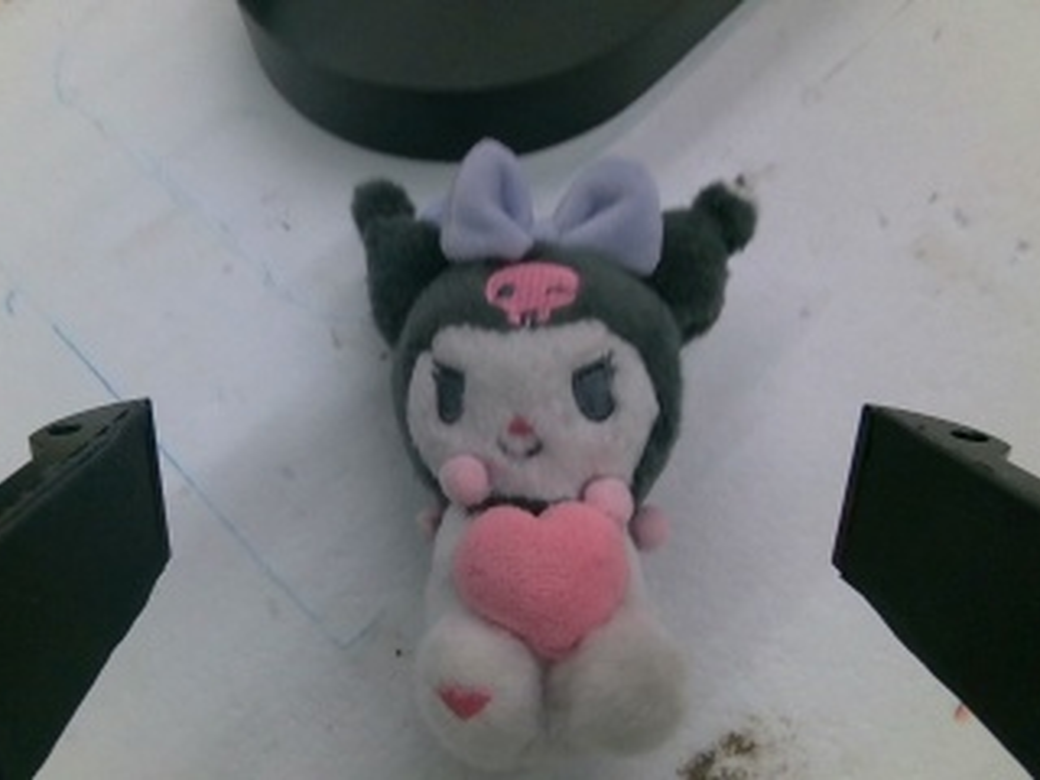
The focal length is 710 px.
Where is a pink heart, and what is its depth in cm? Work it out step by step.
Location: (541, 567)
Edges: (476, 521), (612, 611)
Size in the image = sqrt((612 - 476)^2 + (611 - 521)^2) = 163 px
True size: about 2.6 cm
Distance from the camera = focal length * true size / size in the image = 710 * 2.6 / 163 = 11.3 cm
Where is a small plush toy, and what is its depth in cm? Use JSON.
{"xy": [541, 313], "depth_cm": 13.3}
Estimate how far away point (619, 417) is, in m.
0.129
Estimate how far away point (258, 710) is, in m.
0.161
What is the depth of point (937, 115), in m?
0.207
